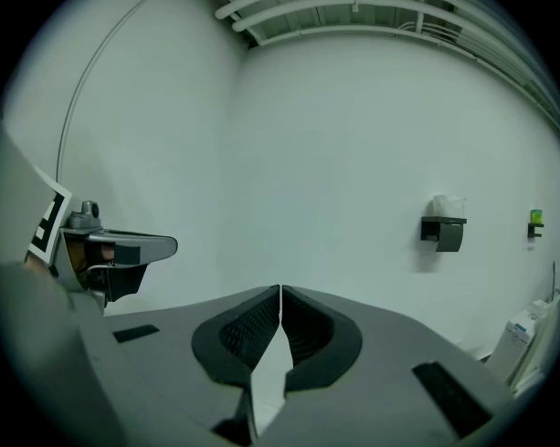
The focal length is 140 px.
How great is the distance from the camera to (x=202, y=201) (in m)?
0.665

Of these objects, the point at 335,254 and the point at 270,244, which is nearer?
the point at 335,254

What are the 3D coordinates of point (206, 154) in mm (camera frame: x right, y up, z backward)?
(-402, 371, -651)

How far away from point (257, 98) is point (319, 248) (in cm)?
95.7

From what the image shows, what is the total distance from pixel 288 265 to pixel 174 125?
83.6 cm

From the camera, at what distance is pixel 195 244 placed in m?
0.637

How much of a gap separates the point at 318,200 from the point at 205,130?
0.705 m

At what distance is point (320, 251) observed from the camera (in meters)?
0.587

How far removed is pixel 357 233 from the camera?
0.530 metres

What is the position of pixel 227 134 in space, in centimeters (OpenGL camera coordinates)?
(-33.8, 56.2, -75.4)

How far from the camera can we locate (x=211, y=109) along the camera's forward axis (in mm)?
618

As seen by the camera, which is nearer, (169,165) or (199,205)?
(169,165)

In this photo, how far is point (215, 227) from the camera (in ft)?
2.499

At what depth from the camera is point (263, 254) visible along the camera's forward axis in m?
0.682

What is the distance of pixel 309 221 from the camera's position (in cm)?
60.1

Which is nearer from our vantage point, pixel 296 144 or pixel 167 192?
pixel 167 192

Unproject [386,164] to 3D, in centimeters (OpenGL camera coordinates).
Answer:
(45.5, 25.0, -47.1)

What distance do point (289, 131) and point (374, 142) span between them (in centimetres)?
40.8

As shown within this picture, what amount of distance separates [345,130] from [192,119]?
29.51 inches

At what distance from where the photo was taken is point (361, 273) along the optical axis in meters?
0.525

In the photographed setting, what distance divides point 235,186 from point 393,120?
874 millimetres
